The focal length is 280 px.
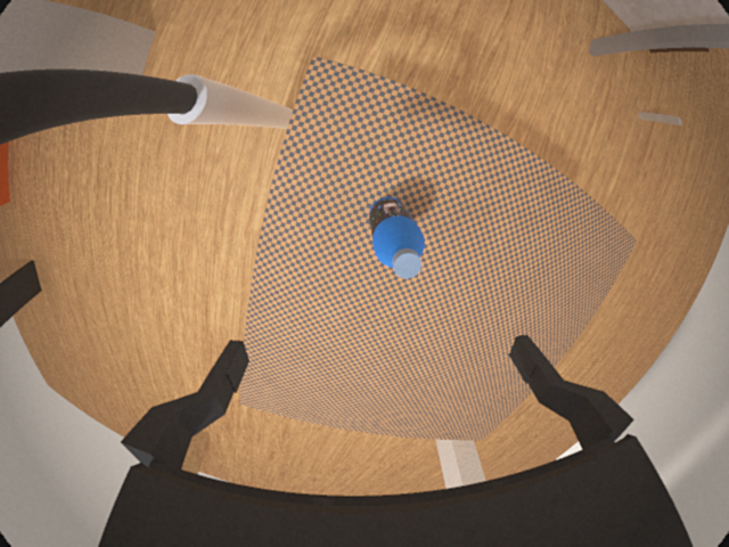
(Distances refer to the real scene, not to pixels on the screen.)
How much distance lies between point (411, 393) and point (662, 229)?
250.4 centimetres

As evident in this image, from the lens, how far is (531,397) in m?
2.08

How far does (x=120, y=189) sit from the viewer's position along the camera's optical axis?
1.12 m

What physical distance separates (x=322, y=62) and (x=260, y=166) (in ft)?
3.02

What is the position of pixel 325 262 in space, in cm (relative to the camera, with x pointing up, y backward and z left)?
(2.0, -50.6, 7.2)

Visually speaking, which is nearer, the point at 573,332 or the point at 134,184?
the point at 573,332

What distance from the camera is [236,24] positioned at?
0.81 meters

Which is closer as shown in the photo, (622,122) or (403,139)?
(403,139)

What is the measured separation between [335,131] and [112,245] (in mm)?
1820

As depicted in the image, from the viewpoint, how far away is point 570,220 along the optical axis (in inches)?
18.65

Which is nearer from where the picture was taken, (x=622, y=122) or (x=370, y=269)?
(x=370, y=269)

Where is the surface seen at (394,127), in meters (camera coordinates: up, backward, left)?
(0.233, -0.398, -0.048)

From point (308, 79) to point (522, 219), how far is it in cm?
45.8

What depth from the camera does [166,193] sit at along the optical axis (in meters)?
1.17

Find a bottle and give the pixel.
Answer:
(396, 237)

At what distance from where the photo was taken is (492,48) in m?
0.89

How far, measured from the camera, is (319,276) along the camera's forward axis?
0.52 metres

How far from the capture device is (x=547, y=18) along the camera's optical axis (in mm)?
764
